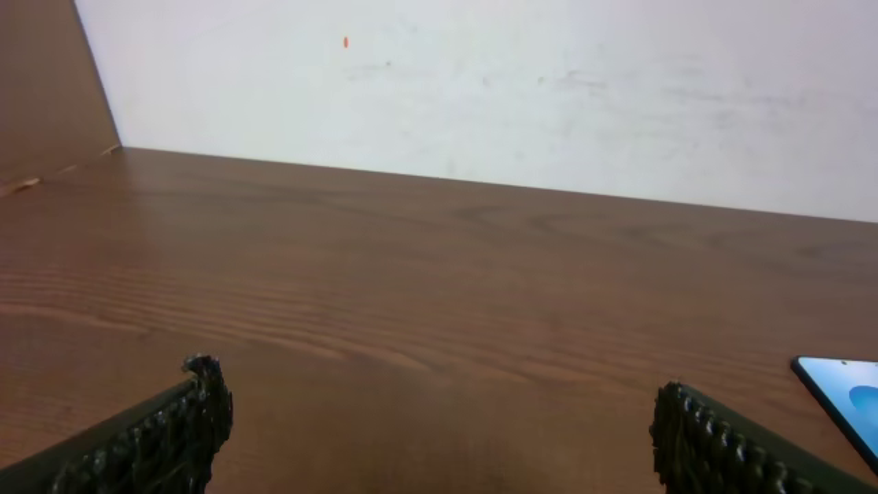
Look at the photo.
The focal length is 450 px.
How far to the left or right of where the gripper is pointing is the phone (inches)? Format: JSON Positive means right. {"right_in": 11}
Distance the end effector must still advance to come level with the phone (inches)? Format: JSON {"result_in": 7}
